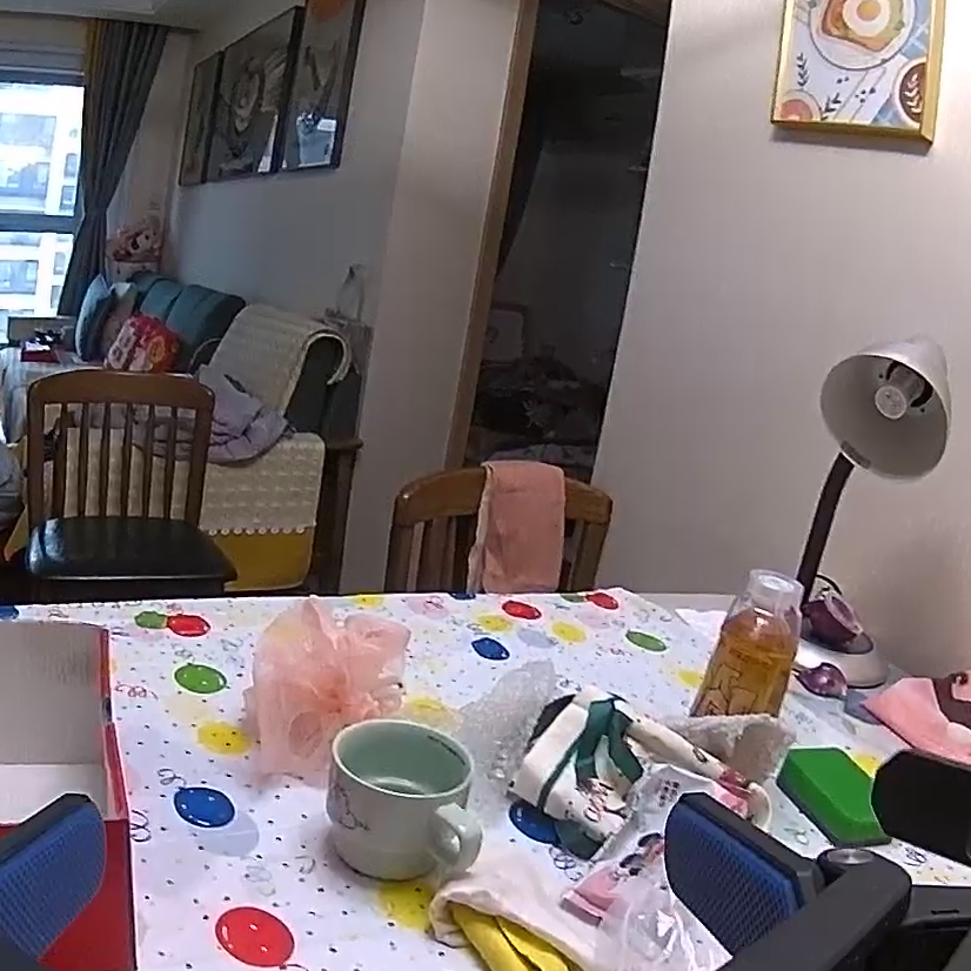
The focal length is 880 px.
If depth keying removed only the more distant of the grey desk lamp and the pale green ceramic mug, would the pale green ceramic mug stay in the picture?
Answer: Yes.
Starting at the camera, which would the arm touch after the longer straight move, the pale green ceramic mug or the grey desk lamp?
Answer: The grey desk lamp.
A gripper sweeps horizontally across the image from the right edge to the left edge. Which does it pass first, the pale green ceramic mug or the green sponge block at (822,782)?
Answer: The green sponge block.
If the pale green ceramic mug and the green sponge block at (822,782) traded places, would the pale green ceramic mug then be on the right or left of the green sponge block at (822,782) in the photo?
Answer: Right.
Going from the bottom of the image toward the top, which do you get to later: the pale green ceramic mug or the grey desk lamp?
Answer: The grey desk lamp.
